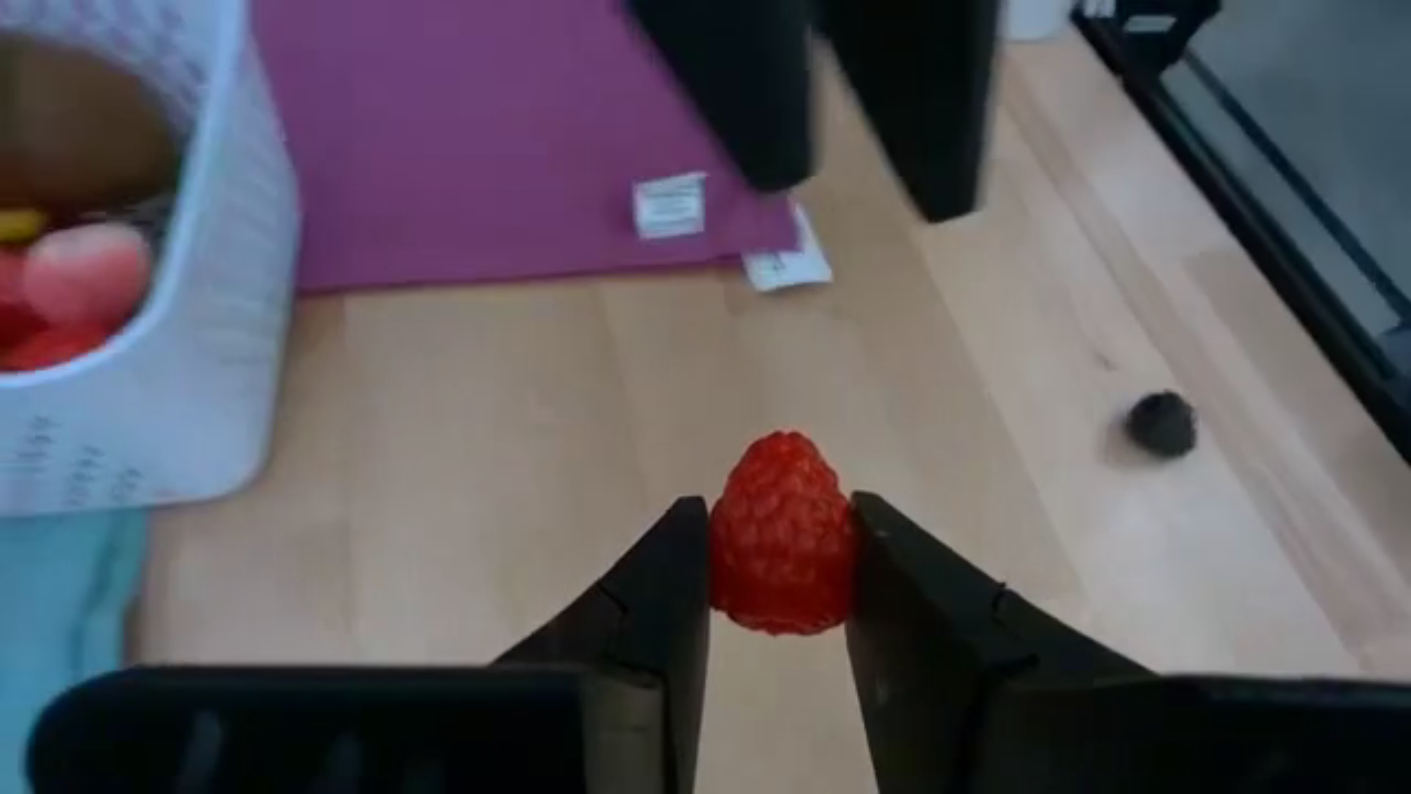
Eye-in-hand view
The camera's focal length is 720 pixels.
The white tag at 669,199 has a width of three centimetres.
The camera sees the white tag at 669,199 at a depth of twenty-eight centimetres.
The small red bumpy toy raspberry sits nine centimetres from the camera.
